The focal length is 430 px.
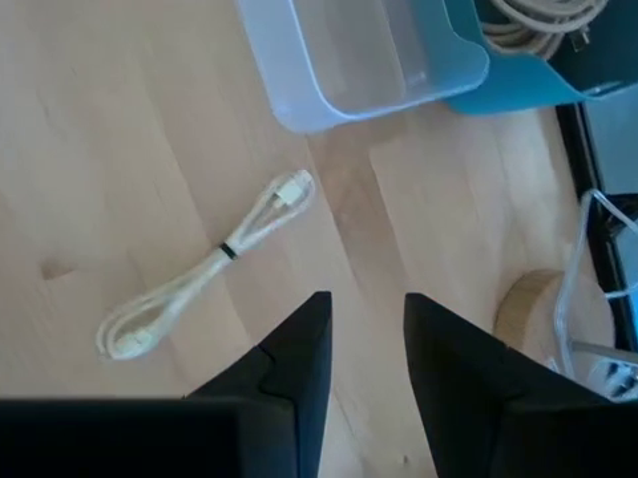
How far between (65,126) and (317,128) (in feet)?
0.50

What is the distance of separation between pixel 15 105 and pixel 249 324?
7.46 inches

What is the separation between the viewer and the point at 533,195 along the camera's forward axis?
428mm

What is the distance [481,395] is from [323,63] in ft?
1.00

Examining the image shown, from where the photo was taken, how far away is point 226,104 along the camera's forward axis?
11.58 inches

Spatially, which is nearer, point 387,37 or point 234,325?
point 234,325

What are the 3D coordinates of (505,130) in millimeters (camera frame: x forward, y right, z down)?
(410, 181, -105)

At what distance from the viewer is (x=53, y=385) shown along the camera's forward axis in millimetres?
252

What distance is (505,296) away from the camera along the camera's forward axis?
0.41 metres

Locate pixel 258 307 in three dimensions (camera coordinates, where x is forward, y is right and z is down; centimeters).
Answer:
(30.4, -4.2, 4.8)

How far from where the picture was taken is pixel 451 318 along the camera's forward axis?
0.09 metres

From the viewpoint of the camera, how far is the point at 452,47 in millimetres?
315

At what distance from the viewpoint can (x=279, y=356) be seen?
0.07 meters

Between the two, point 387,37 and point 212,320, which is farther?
point 387,37

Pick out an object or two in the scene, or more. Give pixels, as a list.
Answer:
- white bundled cable (208, 270)

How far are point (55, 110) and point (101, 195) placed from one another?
0.05 meters

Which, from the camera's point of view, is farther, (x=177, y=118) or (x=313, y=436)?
(x=177, y=118)

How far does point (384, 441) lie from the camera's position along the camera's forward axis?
35.0cm
